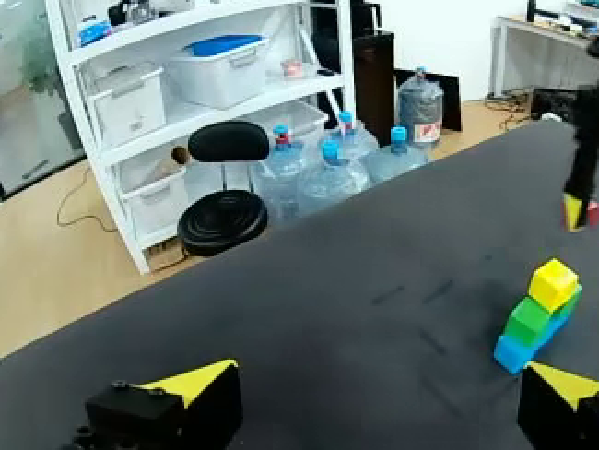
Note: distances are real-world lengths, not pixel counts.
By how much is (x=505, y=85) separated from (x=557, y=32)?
70.3cm

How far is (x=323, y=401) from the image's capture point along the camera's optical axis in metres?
0.324

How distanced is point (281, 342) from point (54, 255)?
202.4 cm

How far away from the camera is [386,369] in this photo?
1.107 ft

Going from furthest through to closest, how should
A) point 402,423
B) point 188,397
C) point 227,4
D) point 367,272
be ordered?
point 227,4 → point 367,272 → point 402,423 → point 188,397

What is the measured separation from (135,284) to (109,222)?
2.002 feet

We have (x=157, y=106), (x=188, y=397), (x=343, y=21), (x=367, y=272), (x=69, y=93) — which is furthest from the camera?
(x=343, y=21)

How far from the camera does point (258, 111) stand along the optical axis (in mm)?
1757

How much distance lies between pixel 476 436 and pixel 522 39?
10.239ft

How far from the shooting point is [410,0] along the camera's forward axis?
2.002m

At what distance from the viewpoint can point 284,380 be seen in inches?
13.66

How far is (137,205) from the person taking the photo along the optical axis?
4.910 feet

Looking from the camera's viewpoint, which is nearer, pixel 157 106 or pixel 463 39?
pixel 157 106

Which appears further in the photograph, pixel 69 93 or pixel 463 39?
pixel 463 39

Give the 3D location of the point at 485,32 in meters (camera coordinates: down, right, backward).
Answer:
(-1.373, 1.240, -2.247)

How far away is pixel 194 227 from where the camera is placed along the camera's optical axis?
1.246 meters

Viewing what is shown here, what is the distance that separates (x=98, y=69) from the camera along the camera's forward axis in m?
1.508

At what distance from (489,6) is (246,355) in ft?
9.018

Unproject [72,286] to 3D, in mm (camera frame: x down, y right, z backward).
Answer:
(289, -1123, -1648)

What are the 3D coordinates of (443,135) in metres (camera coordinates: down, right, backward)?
(-0.548, 0.855, -2.189)

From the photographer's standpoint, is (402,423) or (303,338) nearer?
(402,423)

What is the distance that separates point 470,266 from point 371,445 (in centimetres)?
24.3

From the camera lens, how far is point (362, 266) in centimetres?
45.2
